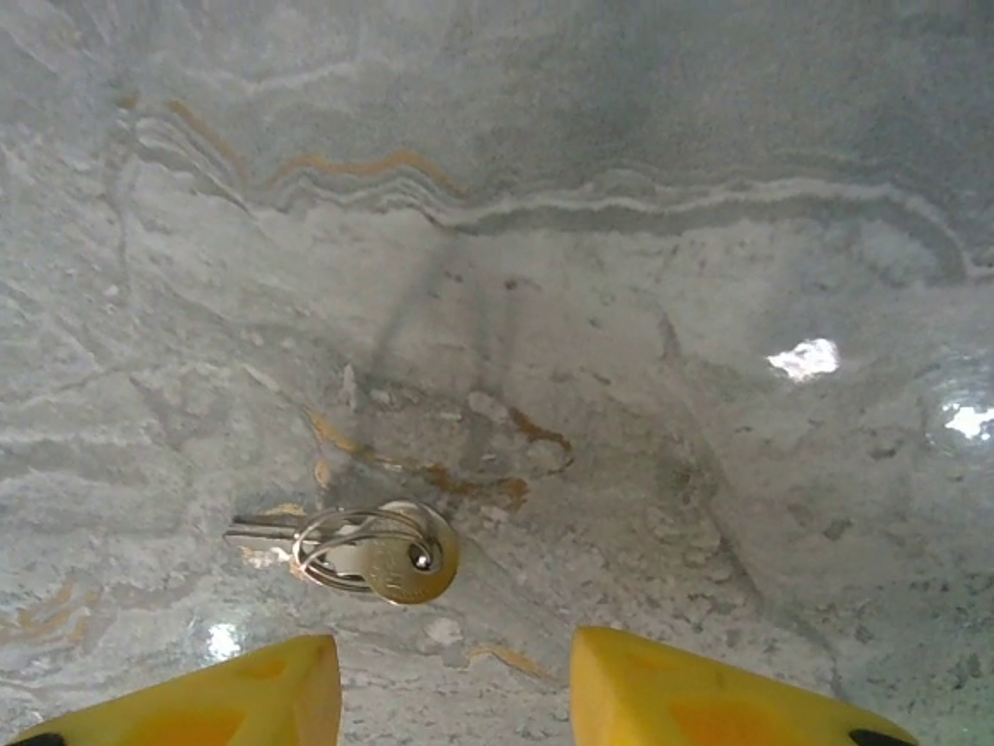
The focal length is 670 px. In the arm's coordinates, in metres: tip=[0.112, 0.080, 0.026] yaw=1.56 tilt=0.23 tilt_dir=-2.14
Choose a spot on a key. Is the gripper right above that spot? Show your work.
Key: pixel (380, 551)
Going straight down, the gripper lands at: (479, 585)
Offset right in the picture ≈ -0.016 m
Offset up in the picture ≈ 0.007 m
Picture right, in the arm's axes = (cos(yaw), sin(yaw)) = (cos(1.56), sin(1.56)) = (0.011, 1.000)
Picture up, in the arm's axes = (-sin(yaw), cos(yaw)) = (-1.000, 0.011)
Move = offset right * picture right + offset up * picture up = -0.016 * (0.011, 1.000) + 0.007 * (-1.000, 0.011) = (-0.007, -0.016) m
Target = tip + move = (0.112, 0.080) + (-0.007, -0.016) = (0.105, 0.064) m
Length of the move = sqrt((-0.007)^2 + (-0.016)^2) = 0.017 m
Lined up (within 0.02 m)? 0.017 < 0.02, so yes
